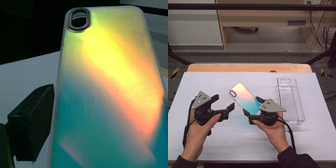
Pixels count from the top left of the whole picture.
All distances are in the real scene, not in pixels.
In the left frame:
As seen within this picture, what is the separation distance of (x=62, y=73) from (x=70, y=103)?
0.070ft

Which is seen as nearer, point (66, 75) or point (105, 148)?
point (105, 148)

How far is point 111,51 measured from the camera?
0.332 feet

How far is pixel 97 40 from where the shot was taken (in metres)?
0.107

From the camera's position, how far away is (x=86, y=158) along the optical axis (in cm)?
7.3

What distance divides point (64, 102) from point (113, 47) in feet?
0.162

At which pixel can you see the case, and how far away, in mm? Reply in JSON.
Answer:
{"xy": [108, 97], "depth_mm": 85}

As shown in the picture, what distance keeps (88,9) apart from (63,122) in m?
0.099

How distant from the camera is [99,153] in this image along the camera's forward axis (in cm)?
7.3

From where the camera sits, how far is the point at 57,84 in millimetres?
93

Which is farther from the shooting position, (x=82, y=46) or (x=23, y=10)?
(x=23, y=10)

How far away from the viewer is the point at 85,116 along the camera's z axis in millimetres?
82

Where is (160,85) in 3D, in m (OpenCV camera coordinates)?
(0.045, 0.001, 0.087)

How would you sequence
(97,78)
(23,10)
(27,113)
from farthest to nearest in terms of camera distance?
(23,10), (97,78), (27,113)

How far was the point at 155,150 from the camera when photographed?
2.77 inches

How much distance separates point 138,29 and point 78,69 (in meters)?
0.059

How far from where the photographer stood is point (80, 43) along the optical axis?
0.107 meters

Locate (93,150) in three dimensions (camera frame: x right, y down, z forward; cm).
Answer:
(0.5, 3.2, 7.4)
